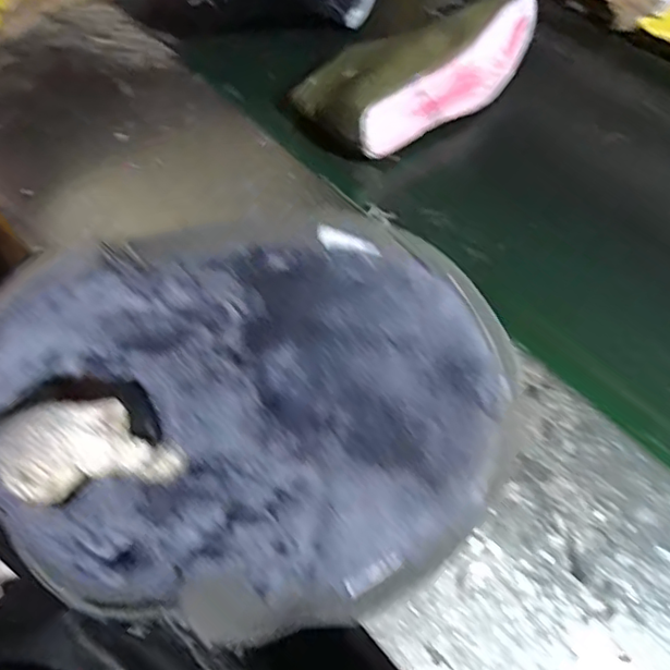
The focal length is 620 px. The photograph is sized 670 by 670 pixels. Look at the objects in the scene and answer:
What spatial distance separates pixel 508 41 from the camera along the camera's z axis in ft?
1.96

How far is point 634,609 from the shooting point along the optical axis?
364 millimetres

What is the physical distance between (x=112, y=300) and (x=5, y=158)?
0.35 metres

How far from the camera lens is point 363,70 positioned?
1.875 feet

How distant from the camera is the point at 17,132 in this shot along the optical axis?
1.729ft

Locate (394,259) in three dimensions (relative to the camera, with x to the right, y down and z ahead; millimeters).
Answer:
(31, -39, 313)

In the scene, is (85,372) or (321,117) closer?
(85,372)

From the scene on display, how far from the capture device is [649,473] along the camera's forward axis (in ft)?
1.35

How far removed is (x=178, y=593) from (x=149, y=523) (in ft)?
0.14

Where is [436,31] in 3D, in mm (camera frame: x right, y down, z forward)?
(101, -302, 598)

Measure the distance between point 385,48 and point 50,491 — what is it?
49.3 centimetres

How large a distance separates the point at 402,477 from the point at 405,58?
16.81 inches

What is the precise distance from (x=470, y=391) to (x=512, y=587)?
0.13 meters

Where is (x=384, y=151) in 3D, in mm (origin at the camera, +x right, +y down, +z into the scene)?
(45, -171, 565)

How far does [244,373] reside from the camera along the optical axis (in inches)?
12.49

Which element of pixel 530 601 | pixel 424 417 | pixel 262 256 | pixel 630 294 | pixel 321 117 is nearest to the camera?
pixel 262 256

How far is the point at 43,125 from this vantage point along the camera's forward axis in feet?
1.74

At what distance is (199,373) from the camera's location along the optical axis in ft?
1.05

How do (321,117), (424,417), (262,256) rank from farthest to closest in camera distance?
(321,117) > (424,417) > (262,256)

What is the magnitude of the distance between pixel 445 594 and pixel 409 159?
1.302 ft

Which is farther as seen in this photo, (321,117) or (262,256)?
(321,117)

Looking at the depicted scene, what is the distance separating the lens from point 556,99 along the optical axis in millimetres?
633

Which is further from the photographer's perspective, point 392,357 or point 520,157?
point 520,157
